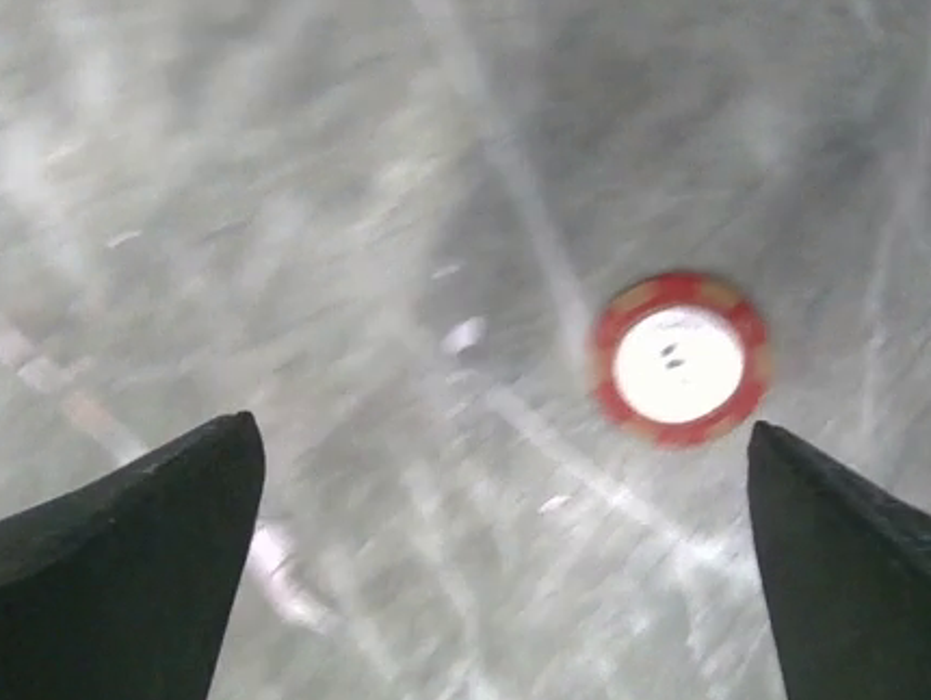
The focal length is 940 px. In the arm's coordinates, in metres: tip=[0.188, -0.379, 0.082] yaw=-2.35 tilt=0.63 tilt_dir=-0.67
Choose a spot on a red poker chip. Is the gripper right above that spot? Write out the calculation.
Red poker chip: pixel (678, 334)
Where the gripper would land: (537, 336)
Offset right in the image ≈ 0.031 m
Offset up in the image ≈ 0.001 m
Image right, in the arm's axes = (cos(yaw), sin(yaw)) = (cos(-2.35), sin(-2.35)) = (-0.703, -0.711)
Image up, in the arm's axes = (-sin(yaw), cos(yaw)) = (0.711, -0.703)
Move = offset right × image right + offset up × image up = 0.031 × (-0.703, -0.711) + 0.001 × (0.711, -0.703) = (-0.021, -0.023) m
Target = tip + move = (0.188, -0.379) + (-0.021, -0.023) = (0.167, -0.402) m
Length of the move = √((-0.021)² + (-0.023)²) = 0.031 m
Lined up (within 0.02 m)? 0.031 ≥ 0.02, so no
